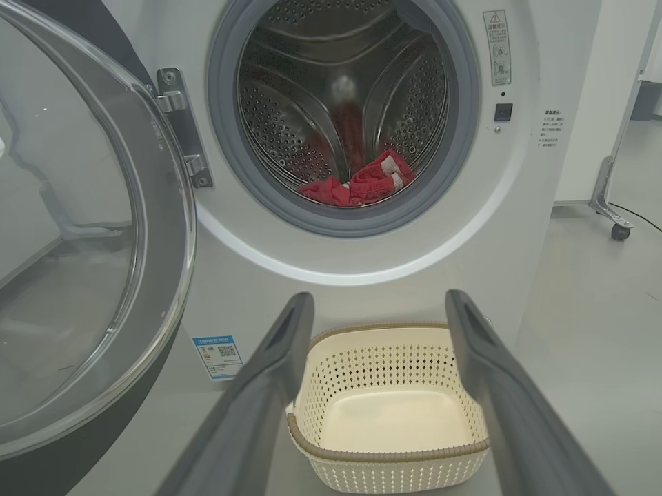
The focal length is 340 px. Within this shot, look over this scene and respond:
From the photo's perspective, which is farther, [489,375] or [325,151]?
[325,151]

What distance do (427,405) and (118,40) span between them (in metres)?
0.626

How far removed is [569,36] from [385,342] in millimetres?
485

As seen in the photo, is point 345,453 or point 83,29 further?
point 345,453

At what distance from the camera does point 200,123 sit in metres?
0.428

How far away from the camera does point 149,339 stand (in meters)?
0.270

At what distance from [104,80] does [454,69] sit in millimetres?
342

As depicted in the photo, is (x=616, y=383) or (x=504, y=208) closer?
(x=504, y=208)

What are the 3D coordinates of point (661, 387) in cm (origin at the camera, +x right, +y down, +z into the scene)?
(61.4, 26.0, 52.3)

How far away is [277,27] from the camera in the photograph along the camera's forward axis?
0.665 meters

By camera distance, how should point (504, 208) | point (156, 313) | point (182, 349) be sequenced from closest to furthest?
point (156, 313)
point (504, 208)
point (182, 349)

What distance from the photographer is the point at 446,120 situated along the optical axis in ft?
1.425

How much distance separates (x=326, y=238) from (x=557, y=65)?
361mm

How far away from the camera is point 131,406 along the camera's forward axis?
32.5cm

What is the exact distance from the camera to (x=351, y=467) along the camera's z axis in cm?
36.4

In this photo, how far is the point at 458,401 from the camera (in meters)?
0.544

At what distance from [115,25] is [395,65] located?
503 millimetres

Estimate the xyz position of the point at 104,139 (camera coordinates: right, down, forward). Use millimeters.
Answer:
(-182, -88, 295)

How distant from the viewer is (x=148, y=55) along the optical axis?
0.387 metres

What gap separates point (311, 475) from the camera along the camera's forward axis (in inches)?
19.13

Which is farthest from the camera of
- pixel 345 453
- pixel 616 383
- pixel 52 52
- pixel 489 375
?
pixel 616 383

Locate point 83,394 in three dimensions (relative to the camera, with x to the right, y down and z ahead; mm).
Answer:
(-168, 100, 239)

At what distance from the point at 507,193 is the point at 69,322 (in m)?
0.491
